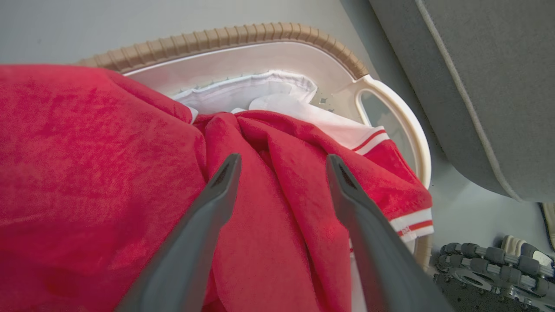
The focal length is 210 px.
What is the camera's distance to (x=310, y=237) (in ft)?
0.475

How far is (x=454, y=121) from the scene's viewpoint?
324 mm

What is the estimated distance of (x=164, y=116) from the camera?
4.32 inches

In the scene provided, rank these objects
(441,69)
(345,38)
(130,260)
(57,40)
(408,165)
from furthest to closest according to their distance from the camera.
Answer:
1. (345,38)
2. (441,69)
3. (57,40)
4. (408,165)
5. (130,260)

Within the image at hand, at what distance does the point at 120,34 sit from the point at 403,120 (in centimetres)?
31.4

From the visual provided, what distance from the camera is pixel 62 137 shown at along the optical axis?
0.256ft

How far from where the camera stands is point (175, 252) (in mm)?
62

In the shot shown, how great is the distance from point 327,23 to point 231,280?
0.395 meters

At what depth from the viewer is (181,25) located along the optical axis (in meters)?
0.269

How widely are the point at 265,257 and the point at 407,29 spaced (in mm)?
373

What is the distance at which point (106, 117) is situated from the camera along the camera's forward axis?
0.288 feet

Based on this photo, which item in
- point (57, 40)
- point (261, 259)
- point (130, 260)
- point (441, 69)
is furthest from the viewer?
point (441, 69)

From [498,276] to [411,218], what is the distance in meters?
0.266

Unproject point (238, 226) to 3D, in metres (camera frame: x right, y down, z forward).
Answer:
(-0.025, 0.049, 0.134)

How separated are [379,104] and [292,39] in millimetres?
86

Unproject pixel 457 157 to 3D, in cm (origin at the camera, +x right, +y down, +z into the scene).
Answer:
(31.3, 1.4, 35.8)

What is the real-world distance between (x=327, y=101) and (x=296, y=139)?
6.3 cm

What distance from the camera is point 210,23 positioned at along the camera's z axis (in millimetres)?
283

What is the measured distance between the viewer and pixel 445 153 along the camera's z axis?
0.387m

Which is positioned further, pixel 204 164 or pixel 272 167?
pixel 272 167

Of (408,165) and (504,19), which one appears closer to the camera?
(408,165)

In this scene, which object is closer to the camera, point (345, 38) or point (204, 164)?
point (204, 164)

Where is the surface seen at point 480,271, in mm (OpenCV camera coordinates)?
(280, 169, 274)
